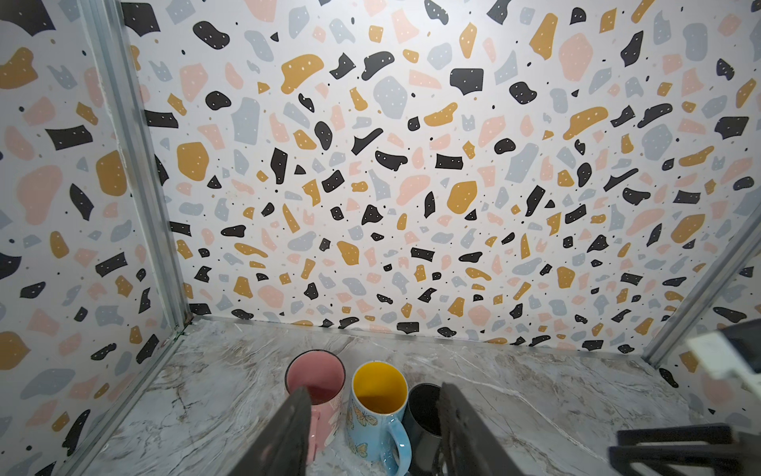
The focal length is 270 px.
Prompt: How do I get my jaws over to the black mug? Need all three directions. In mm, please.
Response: Right 77 mm, then down 288 mm, then forward 159 mm

